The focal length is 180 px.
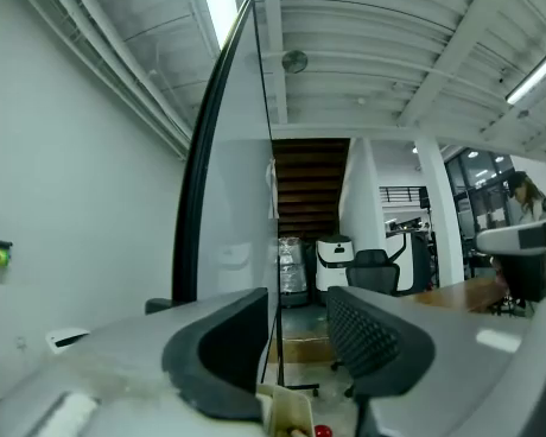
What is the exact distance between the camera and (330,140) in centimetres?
234.2

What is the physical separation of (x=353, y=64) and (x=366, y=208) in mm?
1717

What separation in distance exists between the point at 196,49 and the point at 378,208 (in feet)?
8.405

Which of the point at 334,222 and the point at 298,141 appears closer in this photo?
the point at 298,141

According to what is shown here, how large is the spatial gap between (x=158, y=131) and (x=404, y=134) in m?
3.119

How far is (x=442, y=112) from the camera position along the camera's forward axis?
1565 mm

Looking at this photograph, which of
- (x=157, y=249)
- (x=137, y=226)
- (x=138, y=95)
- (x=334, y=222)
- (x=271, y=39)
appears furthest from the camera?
(x=334, y=222)

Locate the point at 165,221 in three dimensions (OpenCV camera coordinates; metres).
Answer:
(-1.457, 0.067, 2.283)

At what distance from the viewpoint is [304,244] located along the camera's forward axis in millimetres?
2939

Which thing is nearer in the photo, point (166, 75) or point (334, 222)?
point (166, 75)

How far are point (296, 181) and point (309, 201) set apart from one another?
1.533 feet

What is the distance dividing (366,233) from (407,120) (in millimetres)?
1607

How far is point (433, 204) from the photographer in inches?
68.53

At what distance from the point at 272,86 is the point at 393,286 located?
7.663ft

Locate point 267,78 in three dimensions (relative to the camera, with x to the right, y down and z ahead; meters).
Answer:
(-0.082, -1.427, 1.518)

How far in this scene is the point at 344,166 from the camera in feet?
8.573

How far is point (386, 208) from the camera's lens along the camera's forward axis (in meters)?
5.396

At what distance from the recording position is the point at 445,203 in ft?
5.214

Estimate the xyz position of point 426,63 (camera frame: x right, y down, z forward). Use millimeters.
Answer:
(1527, -1517, 1007)

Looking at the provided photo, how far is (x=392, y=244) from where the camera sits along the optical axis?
208.4 cm

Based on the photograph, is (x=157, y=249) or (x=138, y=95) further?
(x=157, y=249)

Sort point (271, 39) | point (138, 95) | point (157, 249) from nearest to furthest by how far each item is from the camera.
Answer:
point (271, 39) → point (138, 95) → point (157, 249)

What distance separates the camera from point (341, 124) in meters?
1.904
